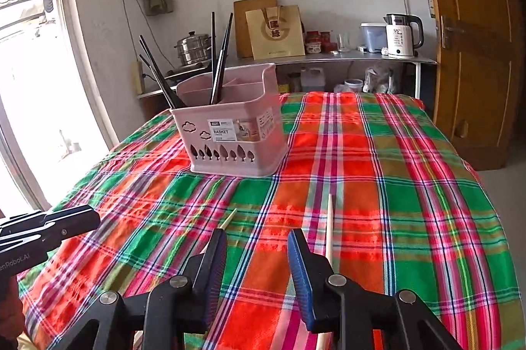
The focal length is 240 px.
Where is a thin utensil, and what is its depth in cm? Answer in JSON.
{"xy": [322, 339], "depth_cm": 13.9}
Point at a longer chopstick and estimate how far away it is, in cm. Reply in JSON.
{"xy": [215, 98], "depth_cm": 31.5}
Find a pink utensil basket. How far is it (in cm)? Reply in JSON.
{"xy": [234, 136], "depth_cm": 31.0}
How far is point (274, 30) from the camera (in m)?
1.183
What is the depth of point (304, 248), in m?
0.101
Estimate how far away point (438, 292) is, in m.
0.139
